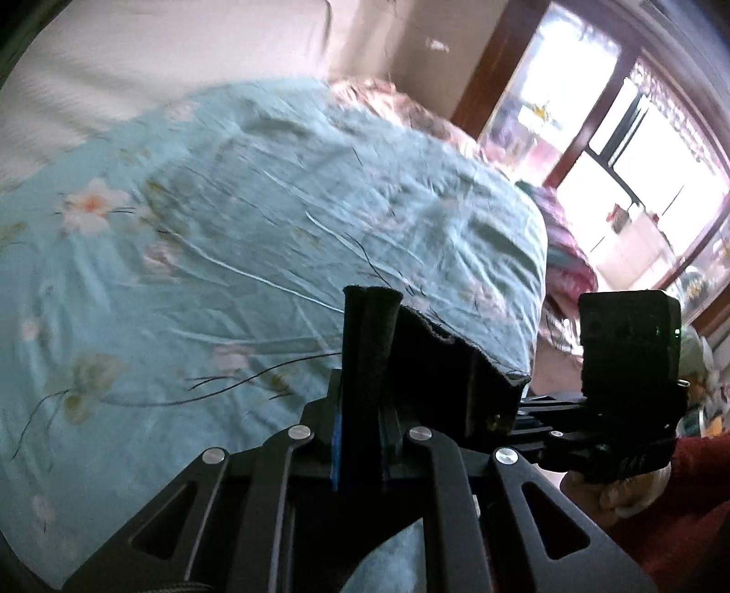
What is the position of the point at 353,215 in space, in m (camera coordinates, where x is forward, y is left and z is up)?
(0.360, 0.006, 0.120)

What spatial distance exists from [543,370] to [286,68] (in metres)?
1.381

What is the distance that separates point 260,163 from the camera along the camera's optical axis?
37.4 cm

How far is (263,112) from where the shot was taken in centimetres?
45.5

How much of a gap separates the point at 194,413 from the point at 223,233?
0.656 feet

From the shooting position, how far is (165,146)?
1.095ft

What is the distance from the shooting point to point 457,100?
5.100ft

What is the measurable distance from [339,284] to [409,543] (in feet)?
0.834

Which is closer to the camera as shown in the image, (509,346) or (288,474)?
(288,474)

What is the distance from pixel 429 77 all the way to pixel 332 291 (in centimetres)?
210.4

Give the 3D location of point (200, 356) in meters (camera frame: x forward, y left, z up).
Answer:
(0.215, 0.136, -0.043)

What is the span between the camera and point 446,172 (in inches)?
20.27

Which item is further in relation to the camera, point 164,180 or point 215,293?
point 164,180

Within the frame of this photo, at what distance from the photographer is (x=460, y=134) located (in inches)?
57.24

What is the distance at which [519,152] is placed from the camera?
1.882 metres

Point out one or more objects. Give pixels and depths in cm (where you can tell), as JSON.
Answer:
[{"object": "bed", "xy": [228, 228], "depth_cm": 29.8}, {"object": "window", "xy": [639, 151]}, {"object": "pants", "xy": [438, 370]}]

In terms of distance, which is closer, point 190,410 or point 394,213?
point 190,410

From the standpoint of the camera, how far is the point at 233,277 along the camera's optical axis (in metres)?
0.266
